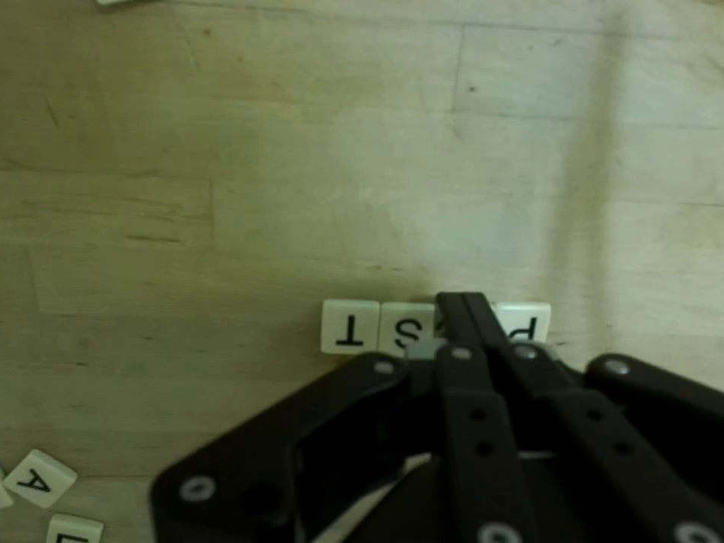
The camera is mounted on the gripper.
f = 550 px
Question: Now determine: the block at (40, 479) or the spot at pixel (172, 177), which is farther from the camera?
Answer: The block at (40, 479) is the farther one.

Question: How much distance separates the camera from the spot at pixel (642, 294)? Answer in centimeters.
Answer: The camera is 18.6 centimeters from the spot at pixel (642, 294).

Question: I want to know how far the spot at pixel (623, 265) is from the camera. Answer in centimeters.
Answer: Estimated at 18.1 centimeters.

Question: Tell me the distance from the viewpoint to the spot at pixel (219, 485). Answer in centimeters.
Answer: Estimated at 8.6 centimeters.

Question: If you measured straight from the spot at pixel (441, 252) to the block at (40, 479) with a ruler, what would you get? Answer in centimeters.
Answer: About 16.4 centimeters, straight-line.

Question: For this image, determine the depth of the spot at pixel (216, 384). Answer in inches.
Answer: Looks like 7.5 inches.

